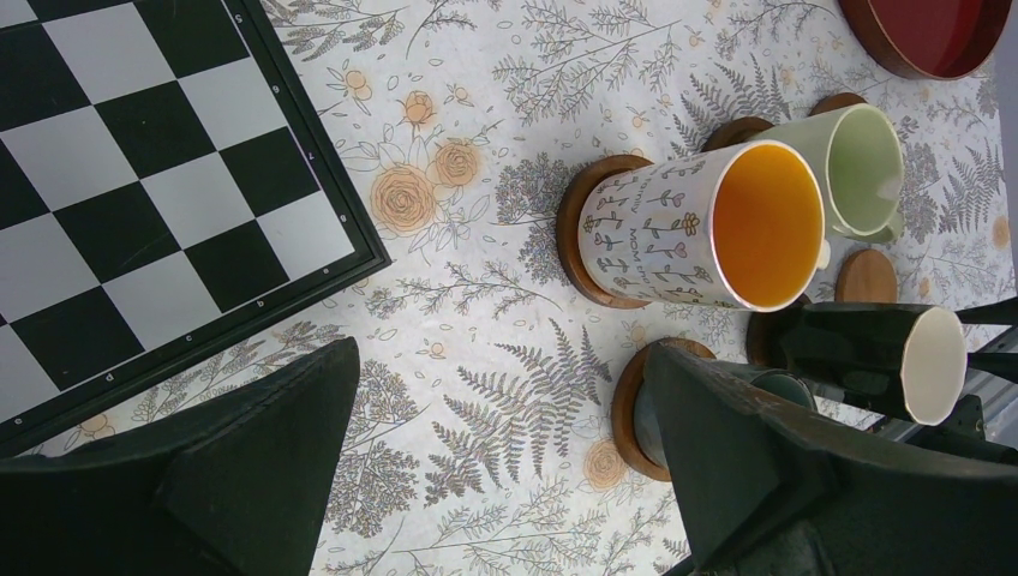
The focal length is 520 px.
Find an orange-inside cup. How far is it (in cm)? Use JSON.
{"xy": [768, 207], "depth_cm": 29.5}
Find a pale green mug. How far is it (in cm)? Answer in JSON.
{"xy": [857, 135], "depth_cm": 36.0}
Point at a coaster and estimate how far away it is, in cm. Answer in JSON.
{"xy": [605, 168], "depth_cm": 35.4}
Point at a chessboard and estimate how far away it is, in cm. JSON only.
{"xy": [185, 222], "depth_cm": 24.2}
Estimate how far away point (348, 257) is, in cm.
27.6
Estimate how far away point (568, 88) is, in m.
0.35
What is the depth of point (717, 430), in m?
0.10
